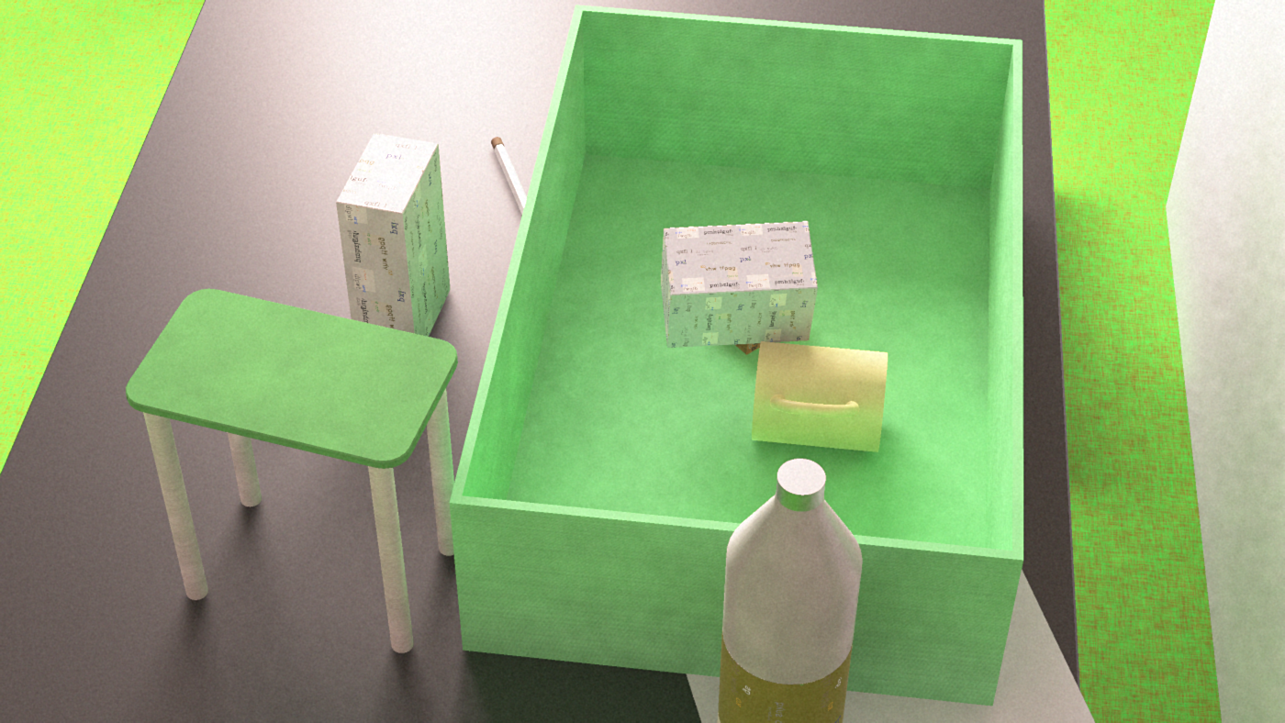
**Question:** Is distance camera to the mug at x=820, y=396 smaller than 1 metre? Answer yes or no.
**Answer:** No.

**Question:** So how much further back is the pencil at x=509, y=172 than the spot at x=673, y=552, then? Answer in meters.
**Answer:** 0.50 metres more distance.

**Question:** Please report the distance between the lens and the box at x=738, y=283. Answer in meters.
**Answer:** Around 1.67 metres.

**Question:** From the camera's point of view, is the spot at x=91, y=146 more than 6 metres away? Answer yes or no.
**Answer:** No.

